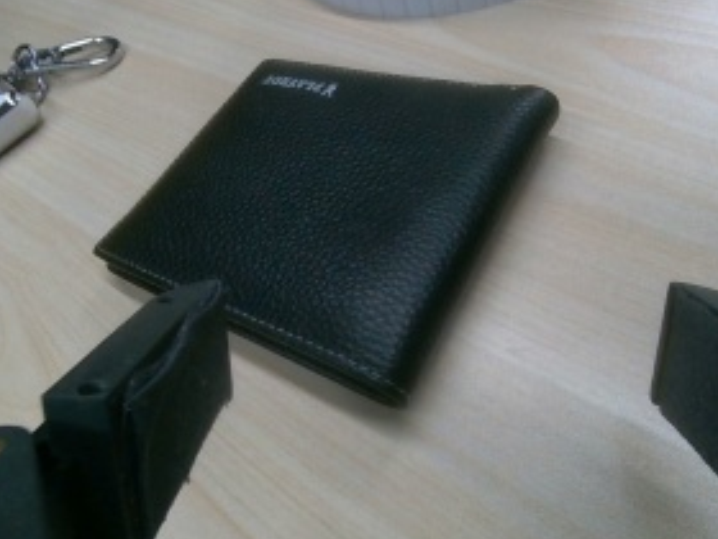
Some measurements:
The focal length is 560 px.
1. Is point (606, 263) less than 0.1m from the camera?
no
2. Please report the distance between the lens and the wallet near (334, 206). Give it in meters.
about 0.156m
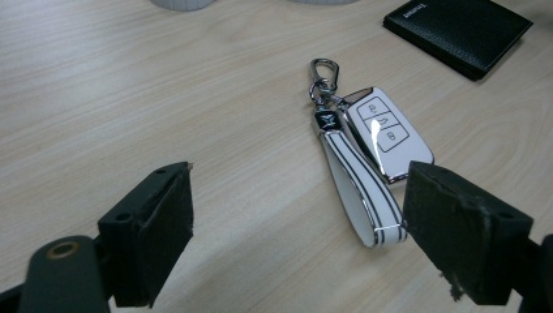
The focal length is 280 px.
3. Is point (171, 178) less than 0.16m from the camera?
yes
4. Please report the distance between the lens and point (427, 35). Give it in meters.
about 0.241m
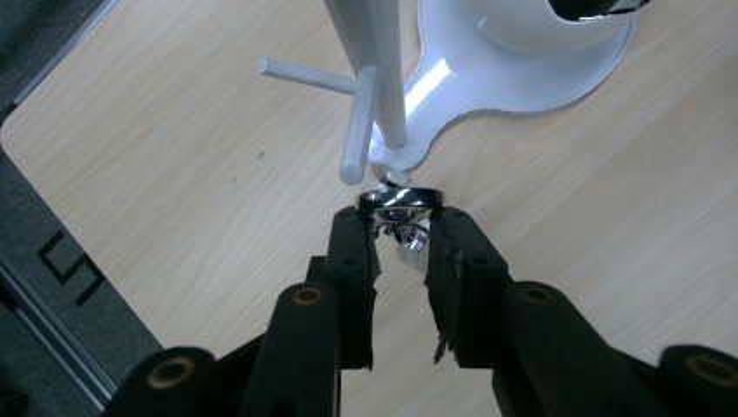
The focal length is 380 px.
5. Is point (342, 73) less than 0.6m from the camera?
yes
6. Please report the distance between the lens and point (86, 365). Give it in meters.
about 1.006m
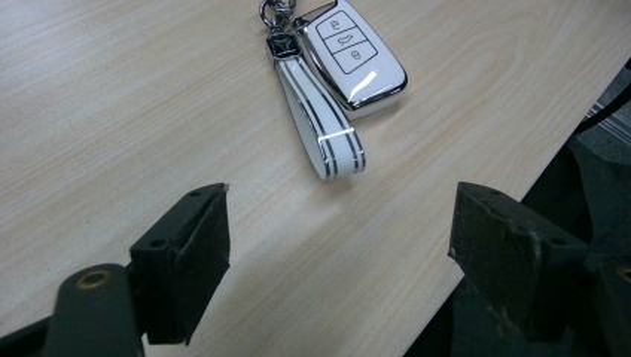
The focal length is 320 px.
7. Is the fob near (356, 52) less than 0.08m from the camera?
no
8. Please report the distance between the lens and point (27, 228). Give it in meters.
about 0.120m
